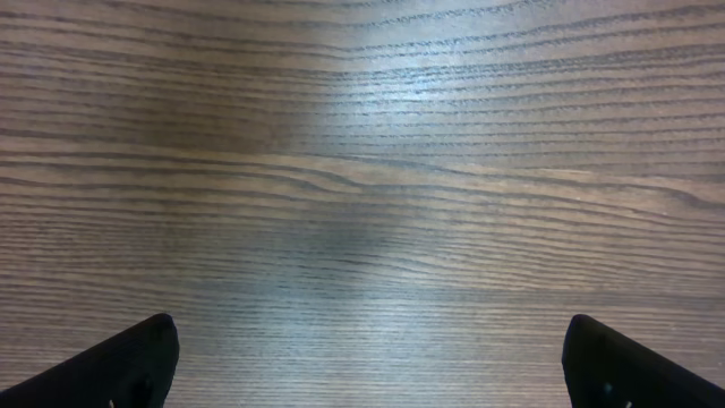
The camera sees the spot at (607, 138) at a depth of 19.8 cm.
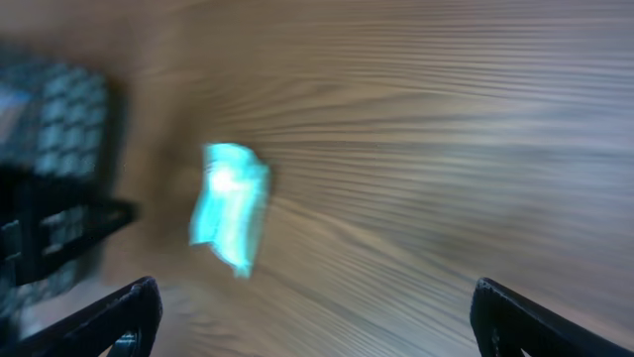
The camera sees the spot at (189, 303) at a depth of 39.8 cm.
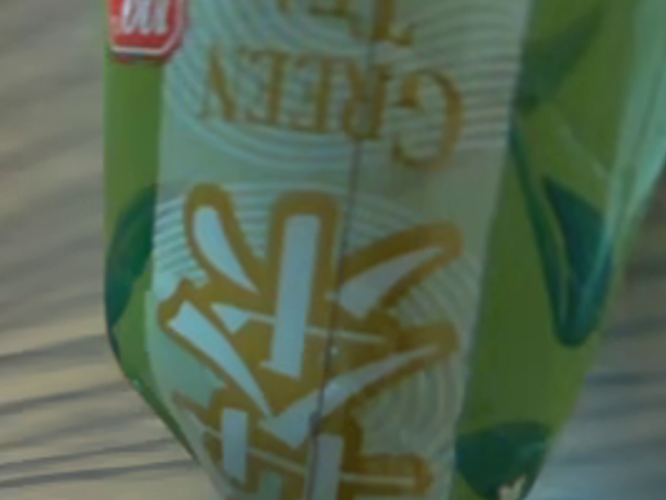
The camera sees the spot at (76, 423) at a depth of 15.0 cm.
